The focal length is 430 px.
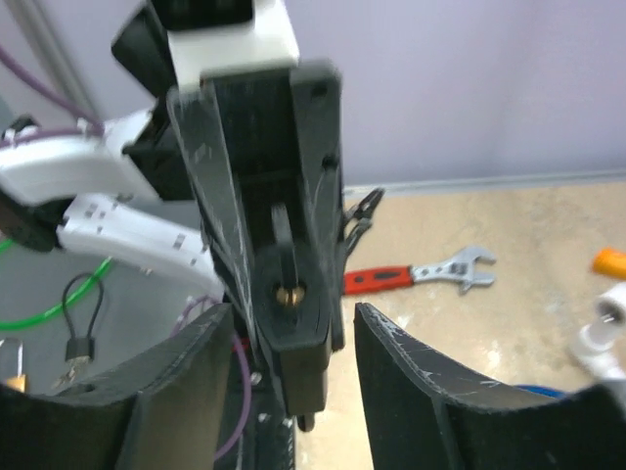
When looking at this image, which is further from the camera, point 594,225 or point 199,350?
point 594,225

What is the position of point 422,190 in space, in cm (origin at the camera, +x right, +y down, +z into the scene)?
(18.5, -7.6, 73.4)

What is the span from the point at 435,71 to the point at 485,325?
36.8 centimetres

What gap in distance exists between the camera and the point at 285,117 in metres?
0.201

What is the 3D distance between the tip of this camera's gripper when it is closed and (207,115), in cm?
9.5

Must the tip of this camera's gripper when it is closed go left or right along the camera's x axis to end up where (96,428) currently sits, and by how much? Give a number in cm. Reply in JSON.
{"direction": "left", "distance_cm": 1.7}

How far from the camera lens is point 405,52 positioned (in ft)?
1.994

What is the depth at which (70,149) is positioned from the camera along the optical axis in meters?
0.359

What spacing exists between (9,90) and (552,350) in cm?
94.4

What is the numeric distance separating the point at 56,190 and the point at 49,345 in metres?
0.298

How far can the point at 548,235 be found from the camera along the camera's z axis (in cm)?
66.0

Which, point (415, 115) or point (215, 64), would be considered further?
point (415, 115)

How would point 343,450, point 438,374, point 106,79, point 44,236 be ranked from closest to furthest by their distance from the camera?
1. point 438,374
2. point 44,236
3. point 343,450
4. point 106,79

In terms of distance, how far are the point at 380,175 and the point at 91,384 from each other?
2.442 ft

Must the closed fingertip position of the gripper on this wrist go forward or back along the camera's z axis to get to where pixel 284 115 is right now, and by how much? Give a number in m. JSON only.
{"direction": "forward", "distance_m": 0.053}

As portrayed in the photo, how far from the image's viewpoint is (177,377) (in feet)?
0.258

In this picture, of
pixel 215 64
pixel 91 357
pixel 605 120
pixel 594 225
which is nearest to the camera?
pixel 215 64

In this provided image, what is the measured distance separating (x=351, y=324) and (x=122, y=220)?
322mm

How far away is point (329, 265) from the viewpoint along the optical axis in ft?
0.593

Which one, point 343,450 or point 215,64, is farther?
point 343,450

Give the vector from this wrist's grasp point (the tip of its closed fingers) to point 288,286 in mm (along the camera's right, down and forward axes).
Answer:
(-1, -10, 5)

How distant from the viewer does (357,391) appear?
0.530 m

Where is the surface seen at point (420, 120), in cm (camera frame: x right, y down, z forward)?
(17.3, -18.5, 69.8)

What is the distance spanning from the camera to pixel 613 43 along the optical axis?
60.7 cm

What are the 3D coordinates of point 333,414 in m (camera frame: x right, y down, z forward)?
(0.024, 0.218, 0.513)

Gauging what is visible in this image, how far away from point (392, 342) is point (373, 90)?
1.989 feet

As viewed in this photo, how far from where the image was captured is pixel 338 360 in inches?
21.88
